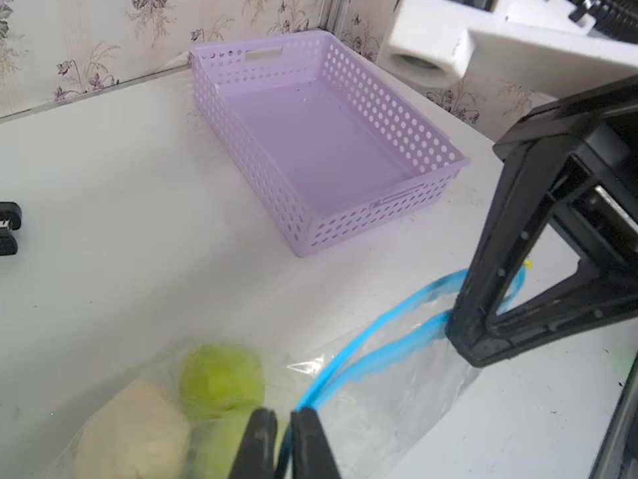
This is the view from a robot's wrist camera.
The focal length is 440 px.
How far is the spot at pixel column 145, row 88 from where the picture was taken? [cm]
64.6 centimetres
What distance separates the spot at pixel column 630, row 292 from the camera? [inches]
6.5 inches
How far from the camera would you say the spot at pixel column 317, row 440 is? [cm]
8.8 centimetres
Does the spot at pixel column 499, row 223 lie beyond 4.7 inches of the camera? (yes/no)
yes
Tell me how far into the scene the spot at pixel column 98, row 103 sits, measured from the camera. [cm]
60.2 centimetres
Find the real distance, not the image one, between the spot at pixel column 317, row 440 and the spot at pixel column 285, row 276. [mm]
414 millimetres
